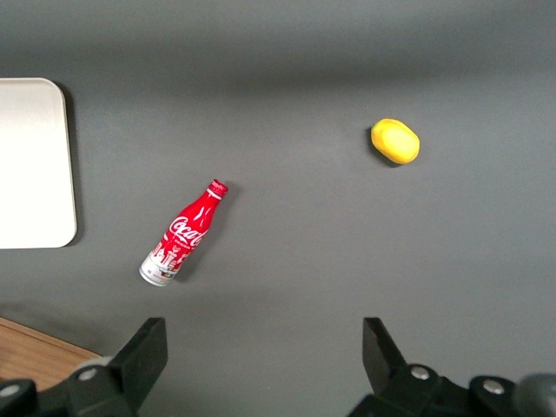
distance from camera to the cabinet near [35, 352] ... 54 cm.
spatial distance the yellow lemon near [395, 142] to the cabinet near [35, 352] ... 67 cm.
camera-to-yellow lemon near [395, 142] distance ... 51 cm.
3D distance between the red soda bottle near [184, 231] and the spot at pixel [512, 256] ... 56 cm.
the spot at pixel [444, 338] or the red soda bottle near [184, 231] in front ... The red soda bottle near [184, 231].
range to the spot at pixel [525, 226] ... 58 cm.
